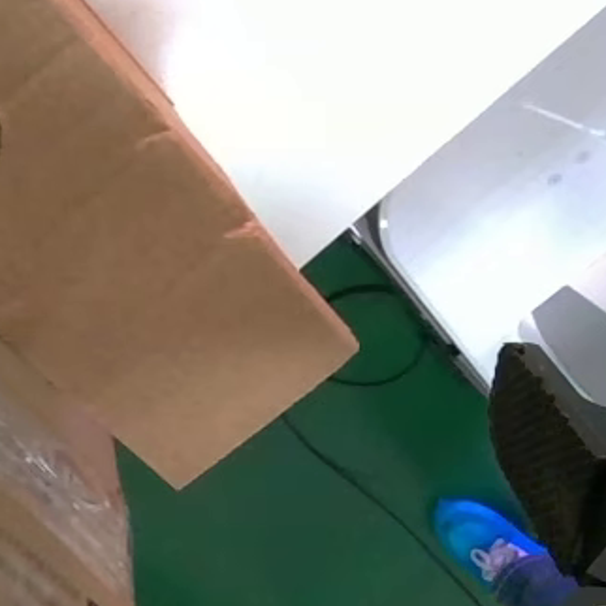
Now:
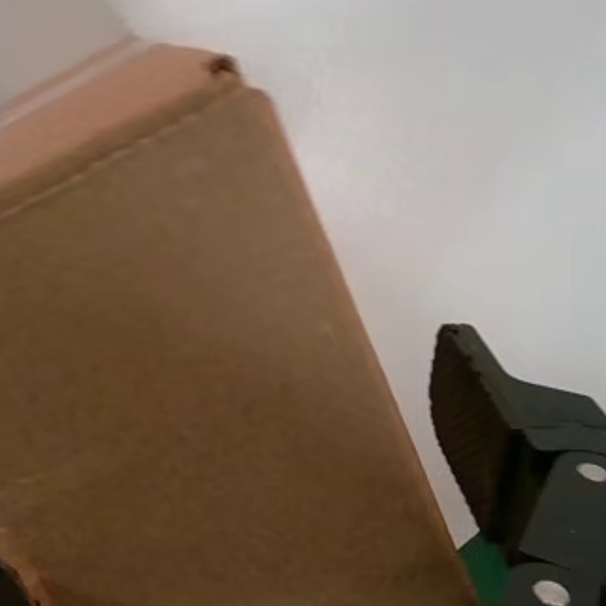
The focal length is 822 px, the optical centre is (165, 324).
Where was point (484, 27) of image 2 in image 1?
out of view
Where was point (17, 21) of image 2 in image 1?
out of view
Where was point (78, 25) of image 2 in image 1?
out of view
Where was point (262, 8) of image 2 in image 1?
out of view
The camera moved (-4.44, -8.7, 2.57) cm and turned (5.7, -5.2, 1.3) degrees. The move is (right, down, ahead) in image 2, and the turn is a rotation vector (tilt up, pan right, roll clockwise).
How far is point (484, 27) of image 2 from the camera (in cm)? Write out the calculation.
In image 1: out of view, so can't triangulate
Estimated depth ≈ 30.9 cm
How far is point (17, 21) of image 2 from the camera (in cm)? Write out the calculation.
In image 1: out of view, so can't triangulate
Estimated depth ≈ 29.1 cm
